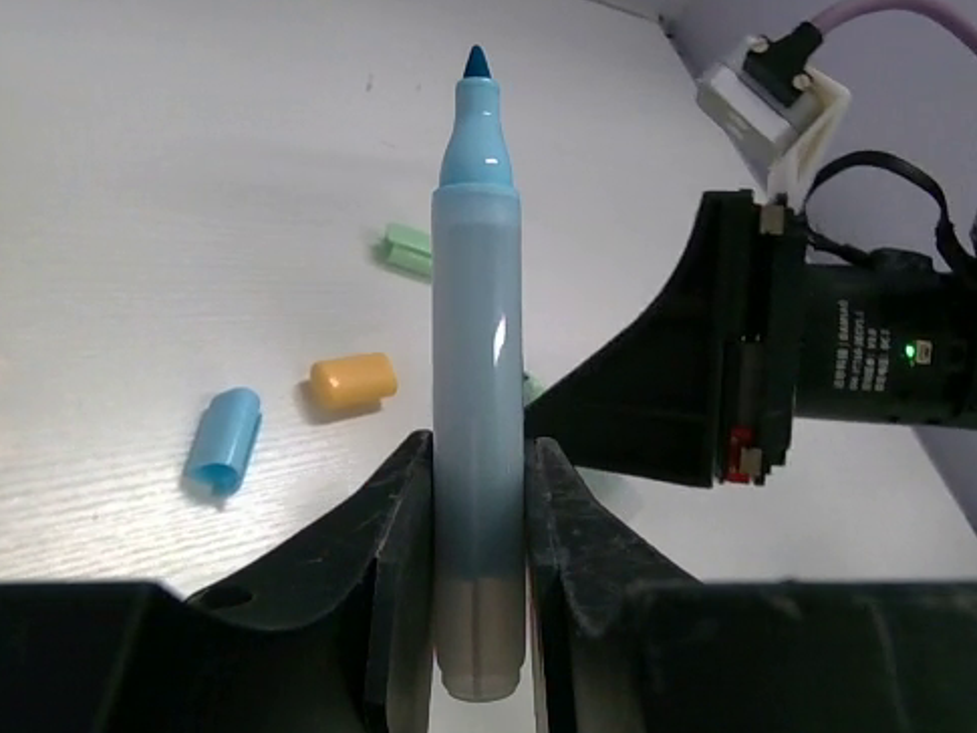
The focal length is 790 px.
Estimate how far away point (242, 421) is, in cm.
32.9
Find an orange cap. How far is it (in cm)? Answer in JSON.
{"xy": [351, 379], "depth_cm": 37.4}
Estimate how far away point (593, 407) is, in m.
0.29
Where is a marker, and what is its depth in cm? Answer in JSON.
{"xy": [478, 333], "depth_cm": 12.1}
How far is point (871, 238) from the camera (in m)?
0.80
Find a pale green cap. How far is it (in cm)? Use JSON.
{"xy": [405, 246], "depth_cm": 44.5}
